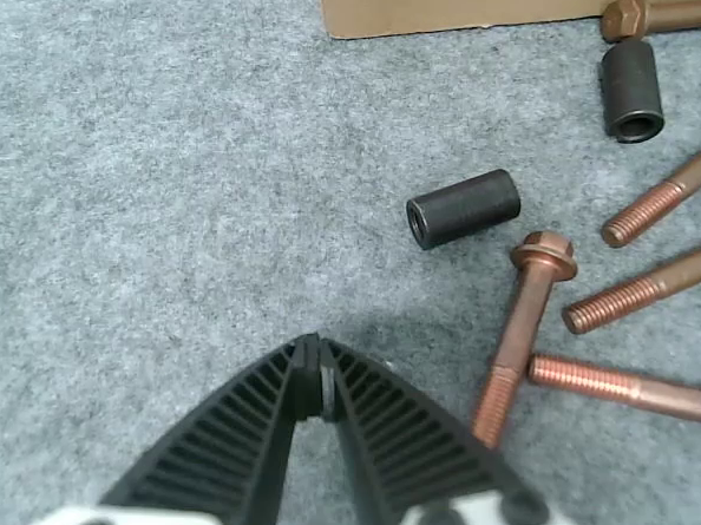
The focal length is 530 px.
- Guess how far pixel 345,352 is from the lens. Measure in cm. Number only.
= 12.4
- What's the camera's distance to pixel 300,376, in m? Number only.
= 0.117
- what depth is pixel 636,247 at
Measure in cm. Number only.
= 18.0
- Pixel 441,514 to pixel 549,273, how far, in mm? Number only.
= 107
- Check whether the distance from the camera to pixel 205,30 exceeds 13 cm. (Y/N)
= Y
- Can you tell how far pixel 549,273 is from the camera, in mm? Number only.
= 164
